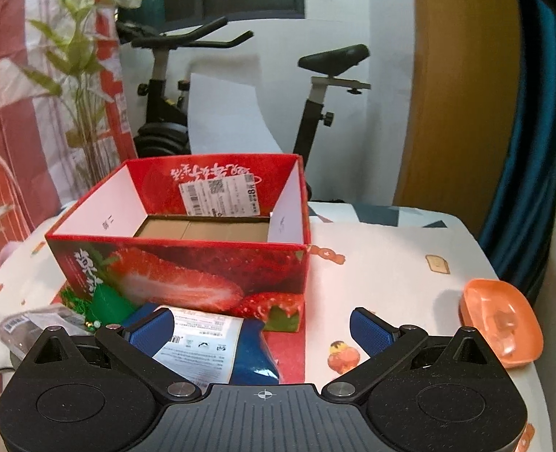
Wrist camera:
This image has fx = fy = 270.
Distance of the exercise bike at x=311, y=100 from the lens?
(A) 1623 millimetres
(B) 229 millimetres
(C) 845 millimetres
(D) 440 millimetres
(C) 845 millimetres
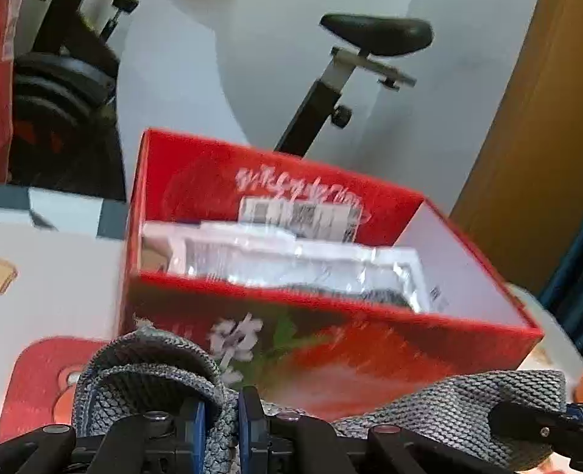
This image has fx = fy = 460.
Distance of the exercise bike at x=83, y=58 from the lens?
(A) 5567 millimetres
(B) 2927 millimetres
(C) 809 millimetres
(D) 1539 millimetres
(C) 809 millimetres
